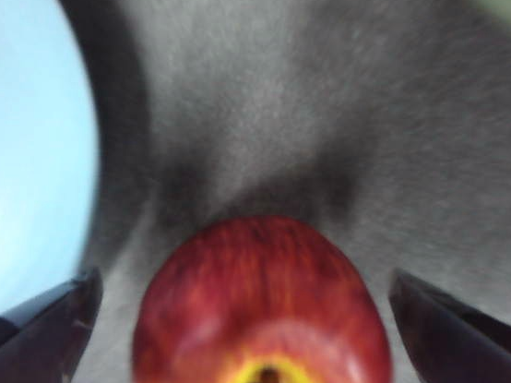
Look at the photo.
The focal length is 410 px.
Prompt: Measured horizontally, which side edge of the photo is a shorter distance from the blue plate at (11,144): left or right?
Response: left

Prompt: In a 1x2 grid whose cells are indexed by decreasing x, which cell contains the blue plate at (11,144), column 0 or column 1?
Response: column 1

